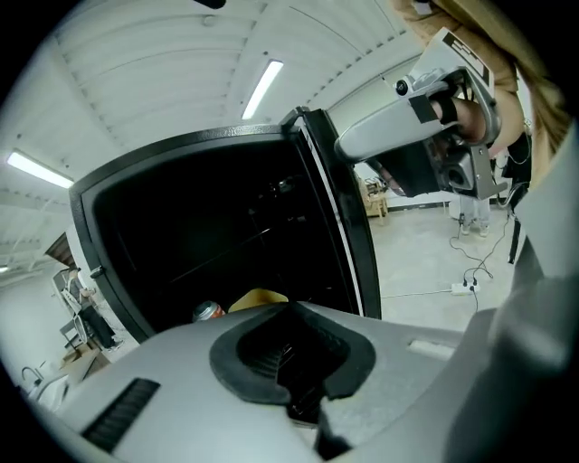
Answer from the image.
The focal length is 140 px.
[request] How much farther from the camera is point x=401, y=247 than point x=327, y=164? A rough figure will do.
[reply] 115 centimeters
[request] point x=315, y=180 or point x=213, y=143 nearer to camera
[reply] Point x=213, y=143
[request] What distance is point x=319, y=158 from the camera at? A rough figure will do.
[reply] 22 centimeters
